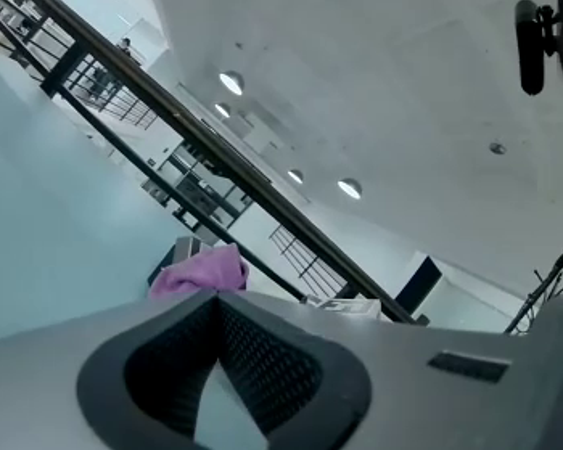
Estimate the true distance between the spot at pixel [427, 113] and the spot at pixel [226, 232]. No need to be exact. Reply in plain English.
They're about 3.4 m apart.

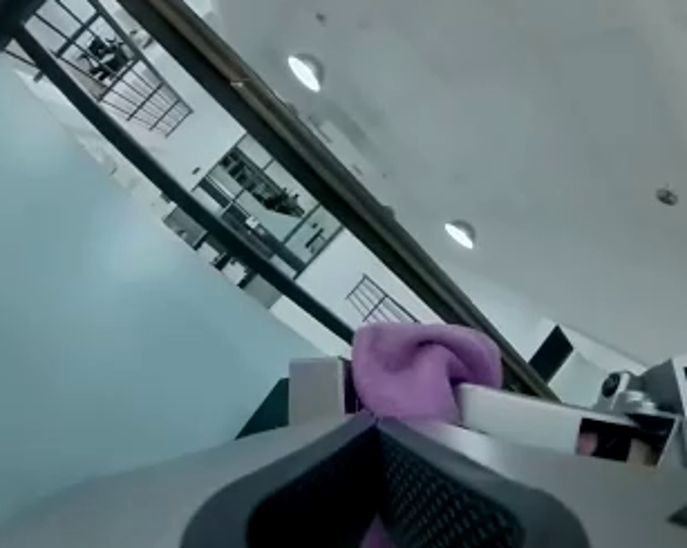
Estimate the true distance between the spot at pixel [468, 376] and the spot at pixel [356, 101]. No need to be exact. Reply in plain English.
They're about 5.4 m apart.

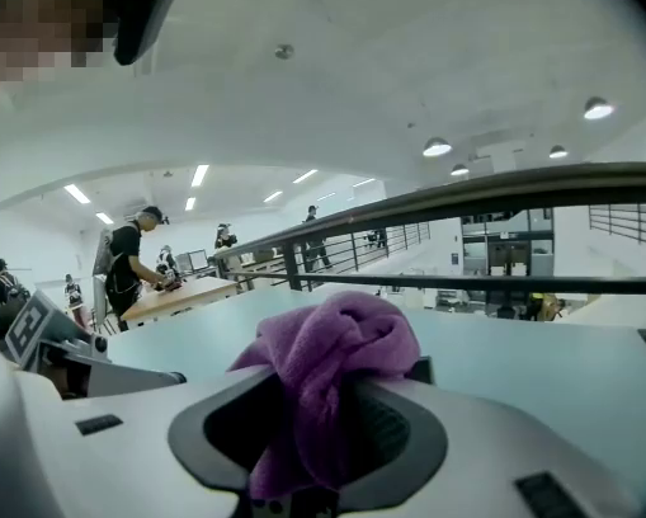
Estimate the true distance between the spot at pixel [419, 170] and the spot at pixel [441, 396]. No need to be exact. Reply in plain English.
They're about 6.2 m apart.

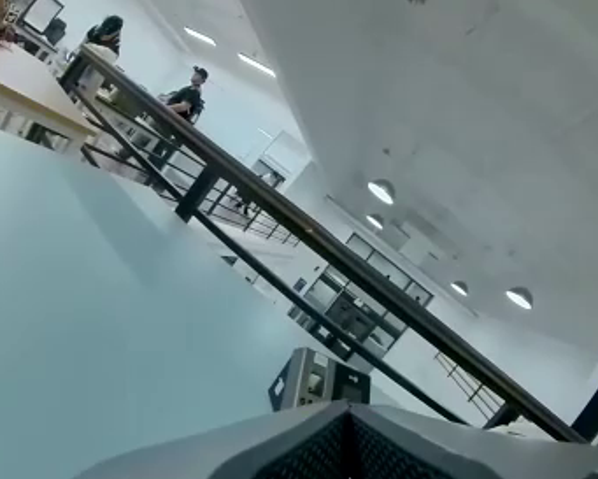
Estimate the true distance between the spot at pixel [314, 74] and the spot at pixel [311, 102]. No need to be exact. Reply in plain English.
They're about 0.5 m apart.

